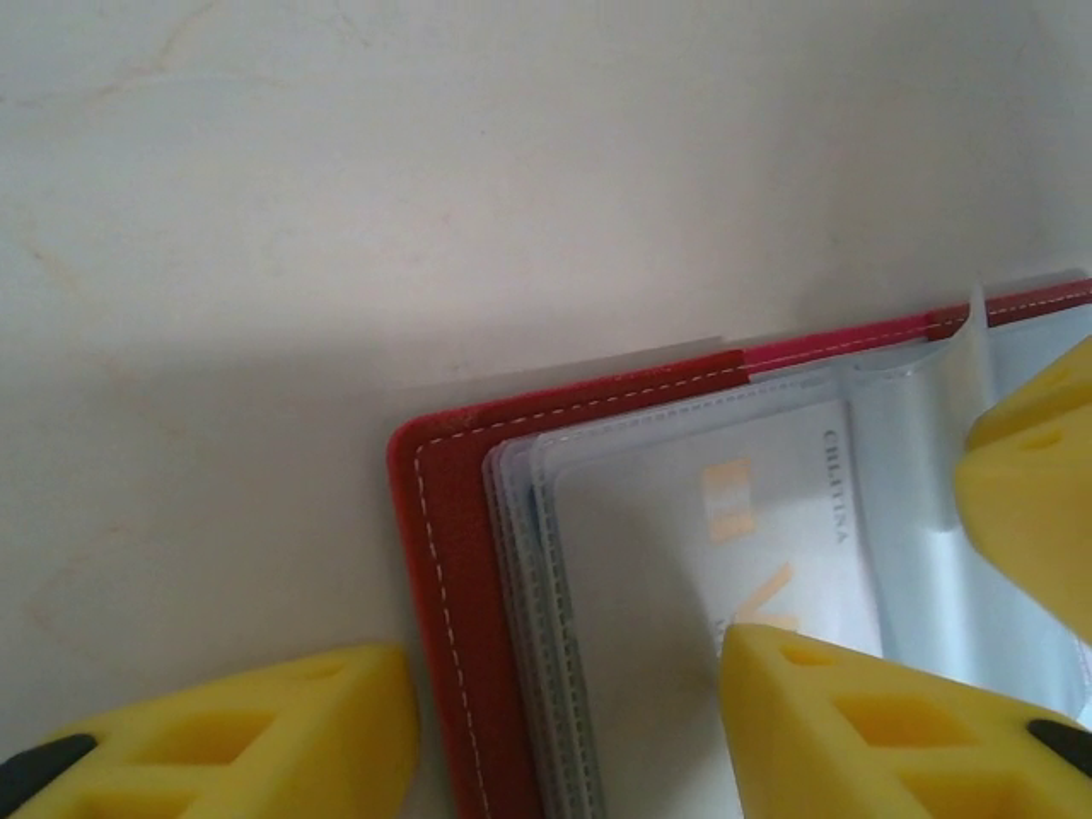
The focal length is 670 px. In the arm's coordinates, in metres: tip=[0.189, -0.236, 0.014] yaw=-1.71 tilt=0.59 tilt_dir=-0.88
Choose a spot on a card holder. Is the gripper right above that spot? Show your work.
Card holder: at (446, 563)
Where the gripper would land: (558, 658)
Offset right in the picture ≈ -0.017 m
Offset up in the picture ≈ 0.017 m
Picture right, in the arm's axes = (cos(yaw), sin(yaw)) = (cos(-1.71), sin(-1.71)) = (-0.139, -0.990)
Picture up, in the arm's axes = (-sin(yaw), cos(yaw)) = (0.990, -0.139)
Move = offset right × picture right + offset up × picture up = -0.017 × (-0.139, -0.990) + 0.017 × (0.990, -0.139) = (0.019, 0.014) m
New position = tip + move = (0.189, -0.236) + (0.019, 0.014) = (0.208, -0.222) m
Length of the move = √(0.019² + 0.014²) = 0.024 m
Lined up (within 0.02 m)? 0.024 ≥ 0.02, so no
